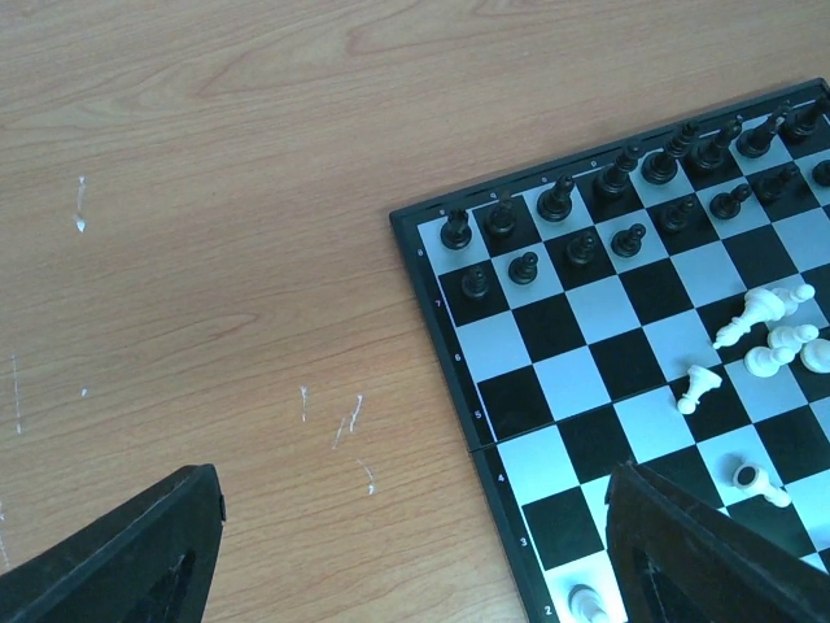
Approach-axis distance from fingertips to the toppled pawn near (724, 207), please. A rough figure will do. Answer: 208 mm
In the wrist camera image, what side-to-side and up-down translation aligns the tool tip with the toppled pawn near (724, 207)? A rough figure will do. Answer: right 173 mm, up 8 mm
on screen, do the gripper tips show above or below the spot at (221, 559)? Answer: above
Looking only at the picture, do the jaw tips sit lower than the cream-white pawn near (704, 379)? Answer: yes
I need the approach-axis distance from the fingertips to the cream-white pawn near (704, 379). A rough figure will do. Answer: 142 mm
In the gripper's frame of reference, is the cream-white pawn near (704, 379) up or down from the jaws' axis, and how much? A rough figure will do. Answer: down 63 mm
